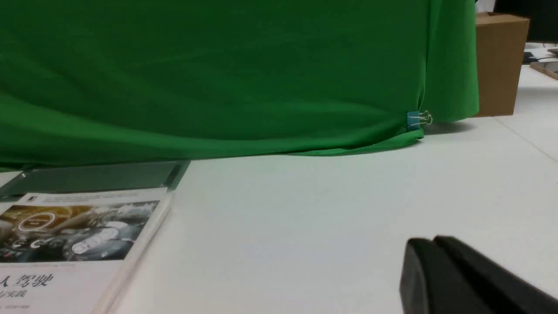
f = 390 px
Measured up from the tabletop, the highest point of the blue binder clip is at 4.3 cm.
